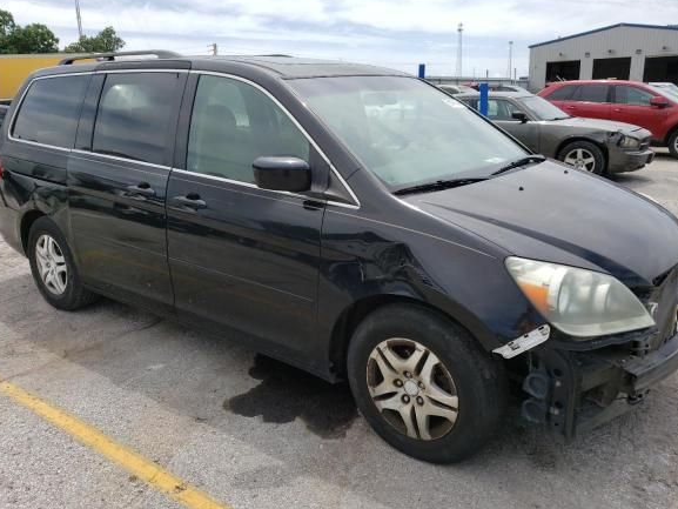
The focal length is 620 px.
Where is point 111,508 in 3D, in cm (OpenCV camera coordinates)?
(-94, 105, 258)

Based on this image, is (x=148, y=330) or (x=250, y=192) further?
(x=148, y=330)

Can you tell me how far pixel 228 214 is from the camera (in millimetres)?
3168

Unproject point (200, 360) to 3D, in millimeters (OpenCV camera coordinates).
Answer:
(-874, 667, 3906)

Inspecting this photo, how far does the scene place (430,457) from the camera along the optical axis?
9.07ft

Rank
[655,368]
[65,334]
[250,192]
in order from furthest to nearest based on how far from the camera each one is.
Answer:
[65,334] → [250,192] → [655,368]

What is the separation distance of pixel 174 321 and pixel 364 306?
1.46 meters

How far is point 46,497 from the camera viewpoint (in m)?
2.65

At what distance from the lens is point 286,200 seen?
2983mm

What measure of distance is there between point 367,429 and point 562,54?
154 feet

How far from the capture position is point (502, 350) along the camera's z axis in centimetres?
238

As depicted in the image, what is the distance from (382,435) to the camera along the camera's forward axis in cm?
292

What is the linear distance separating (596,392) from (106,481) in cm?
213

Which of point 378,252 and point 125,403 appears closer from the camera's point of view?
point 378,252

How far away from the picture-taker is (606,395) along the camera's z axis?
2453 mm

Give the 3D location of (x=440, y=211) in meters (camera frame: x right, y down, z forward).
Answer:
(0.44, -0.19, 2.65)

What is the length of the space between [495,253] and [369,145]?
3.04 ft

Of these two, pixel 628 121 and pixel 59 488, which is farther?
pixel 628 121

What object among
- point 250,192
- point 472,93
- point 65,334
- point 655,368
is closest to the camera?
point 655,368

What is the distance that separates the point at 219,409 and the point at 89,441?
0.65 m

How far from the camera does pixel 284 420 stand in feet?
10.5

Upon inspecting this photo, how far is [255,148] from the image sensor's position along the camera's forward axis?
3193 millimetres

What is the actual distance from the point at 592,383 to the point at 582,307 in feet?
1.00
